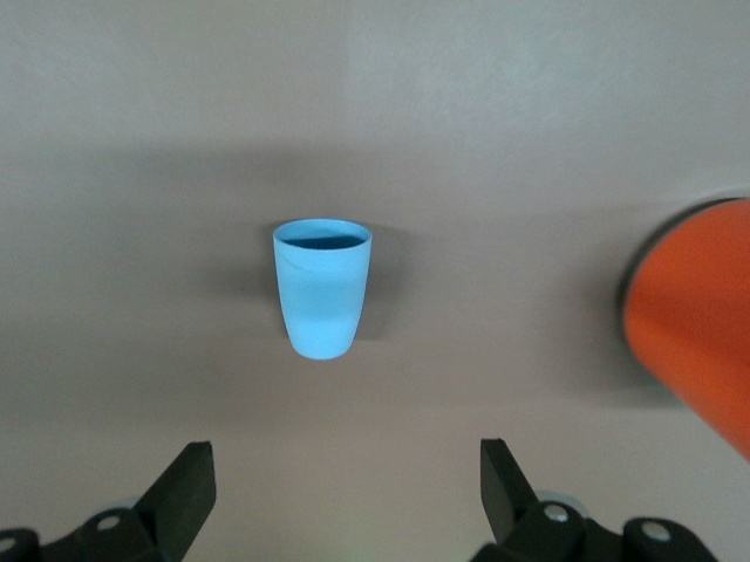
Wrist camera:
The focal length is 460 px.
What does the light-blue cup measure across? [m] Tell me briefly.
0.07 metres

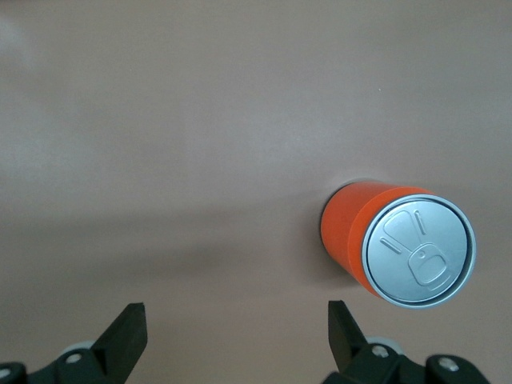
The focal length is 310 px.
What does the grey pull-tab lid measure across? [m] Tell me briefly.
0.16 metres

